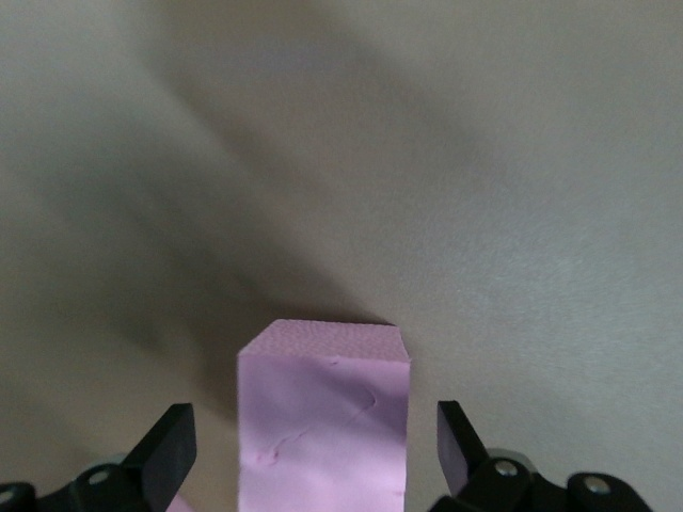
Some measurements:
Query: Depth to the point at (323, 416), please. Measure in centimeters. Number only.
Result: 14.1
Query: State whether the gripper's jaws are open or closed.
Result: open
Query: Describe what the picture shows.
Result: A pink block with a creased front face sits on a plain beige-grey surface between the two black fingers of a gripper, with soft shadows stretching behind it.
Query: Depth of the surface at (475, 400) from the viewer in centimeters? Number only.
Result: 19.9
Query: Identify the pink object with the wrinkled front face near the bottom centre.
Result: a pink block
